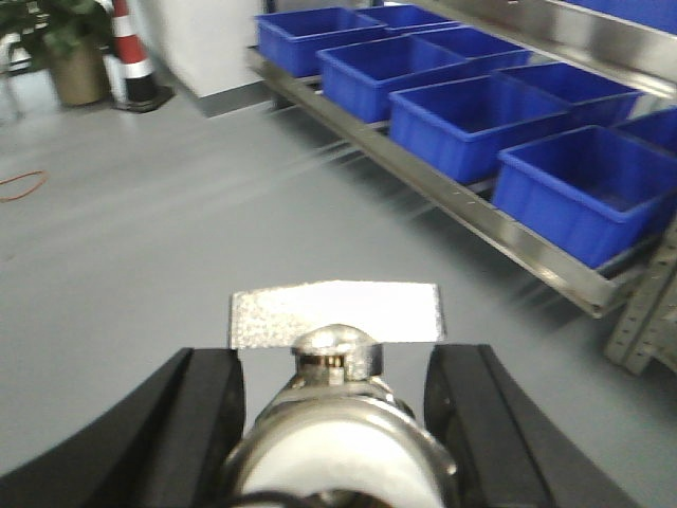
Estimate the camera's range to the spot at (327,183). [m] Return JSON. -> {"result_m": 2.07}
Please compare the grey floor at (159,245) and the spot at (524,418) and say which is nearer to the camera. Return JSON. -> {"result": "spot at (524,418)"}
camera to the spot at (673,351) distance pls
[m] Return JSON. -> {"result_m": 1.26}
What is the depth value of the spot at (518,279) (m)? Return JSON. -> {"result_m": 1.65}
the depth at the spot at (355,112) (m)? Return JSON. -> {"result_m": 1.91}
